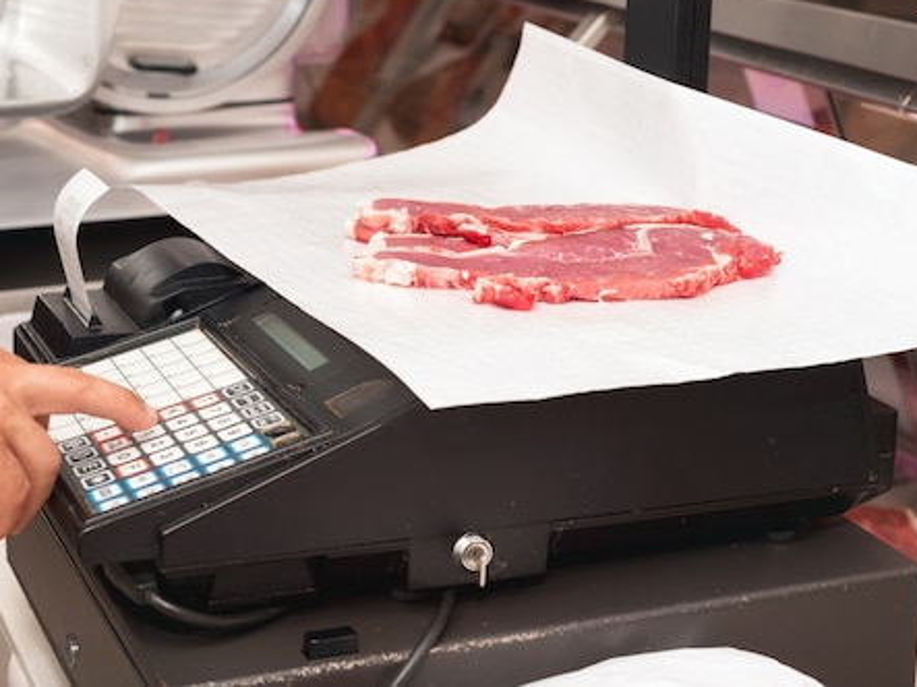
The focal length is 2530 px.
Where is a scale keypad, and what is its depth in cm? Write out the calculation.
Position in the image: (183, 429)
Opposite edges: (63, 458), (265, 394)
Size in the image = sqrt((265 - 63)^2 + (458 - 394)^2) = 212 px
True size: about 10.0 cm
Depth = focal length * true size / size in the image = 2530 * 10.0 / 212 = 119.3 cm
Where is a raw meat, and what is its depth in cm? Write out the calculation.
Position in the image: (553, 253)
Opposite edges: (350, 232), (777, 257)
Size in the image = sqrt((777 - 350)^2 + (257 - 232)^2) = 428 px
True size: about 21.5 cm
Depth = focal length * true size / size in the image = 2530 * 21.5 / 428 = 127.1 cm
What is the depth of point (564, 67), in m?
1.51
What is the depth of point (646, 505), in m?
1.19
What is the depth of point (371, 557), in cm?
115.6
